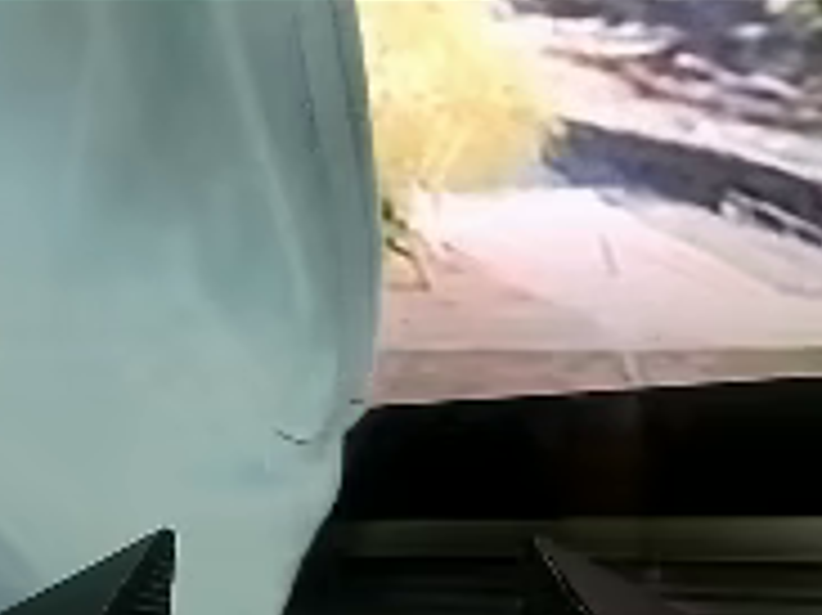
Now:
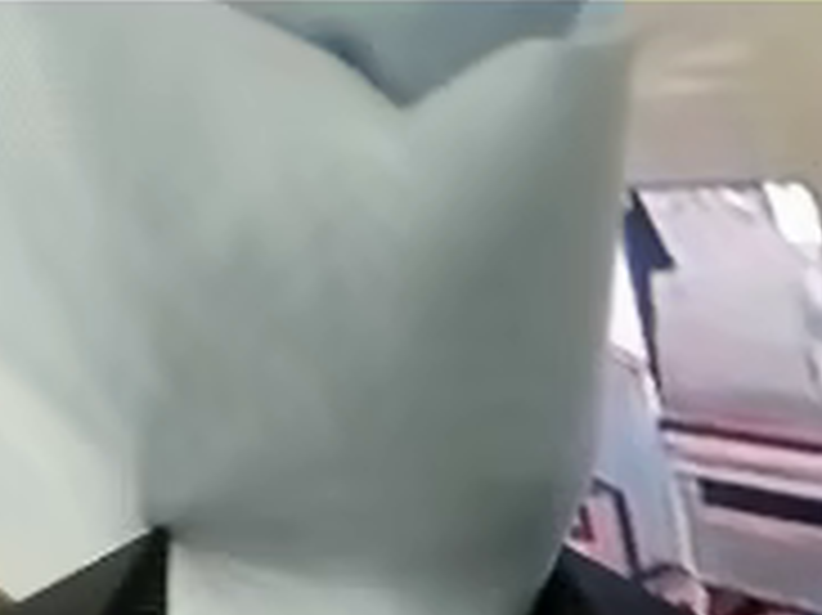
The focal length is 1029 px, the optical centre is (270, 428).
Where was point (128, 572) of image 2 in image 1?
on the gripper
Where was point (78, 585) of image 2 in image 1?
on the gripper
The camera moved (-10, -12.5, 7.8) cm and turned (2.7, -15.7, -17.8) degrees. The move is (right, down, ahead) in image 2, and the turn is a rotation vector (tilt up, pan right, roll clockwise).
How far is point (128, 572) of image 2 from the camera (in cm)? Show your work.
Same point in image 1: it moves with the camera, so can't triangulate
Depth ~ 15.4 cm
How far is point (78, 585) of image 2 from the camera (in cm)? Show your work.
Same point in image 1: it moves with the camera, so can't triangulate
Depth ~ 15.0 cm
